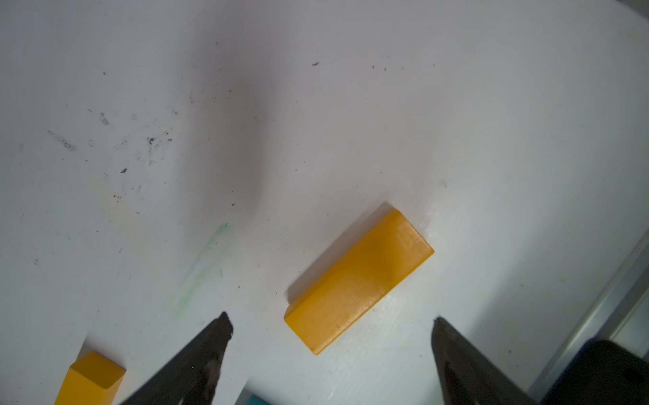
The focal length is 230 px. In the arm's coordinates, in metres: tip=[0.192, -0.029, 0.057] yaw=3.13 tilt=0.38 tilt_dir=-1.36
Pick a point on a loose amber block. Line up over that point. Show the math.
Loose amber block: pixel (358, 280)
Where the gripper would land: (331, 284)
Offset right in the image ≈ 0.016 m
Offset up in the image ≈ 0.003 m
Image right, in the arm's axes = (cos(yaw), sin(yaw)) = (cos(3.13), sin(3.13)) = (-1.000, 0.012)
Image up, in the arm's axes = (-sin(yaw), cos(yaw)) = (-0.012, -1.000)
Move = offset right * image right + offset up * image up = 0.016 * (-1.000, 0.012) + 0.003 * (-0.012, -1.000) = (-0.016, -0.003) m
New position = tip + move = (0.192, -0.029) + (-0.016, -0.003) = (0.176, -0.032) m
Distance to move = sqrt((-0.016)^2 + (-0.003)^2) = 0.016 m
Lined up already (within 0.02 m)? 0.016 < 0.02, so yes
